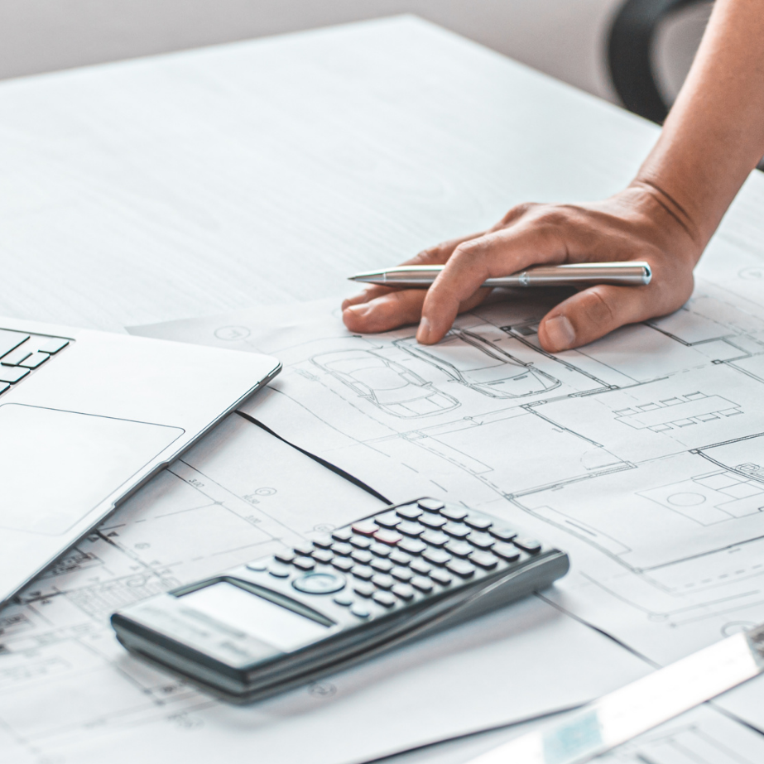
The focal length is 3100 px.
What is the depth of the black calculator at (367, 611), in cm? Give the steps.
Endpoints: (112, 623), (567, 557)
Actual size ≈ 17.4 cm
Size in the image = √((567 − 112)² + (623 − 557)²) = 460 px
Depth = focal length × actual size ÷ size in the image = 3100 × 17.4 ÷ 460 = 117.3 cm
